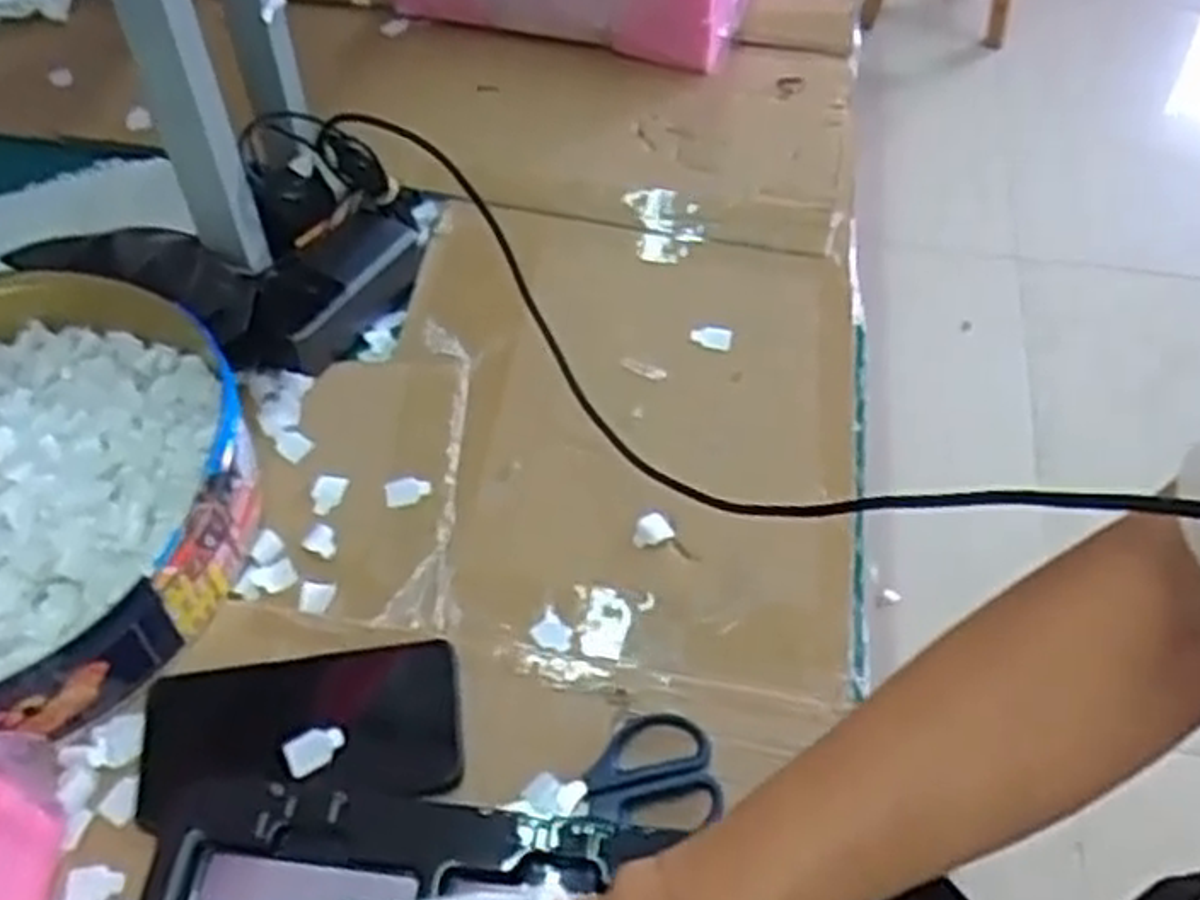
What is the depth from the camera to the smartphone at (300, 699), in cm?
62.4
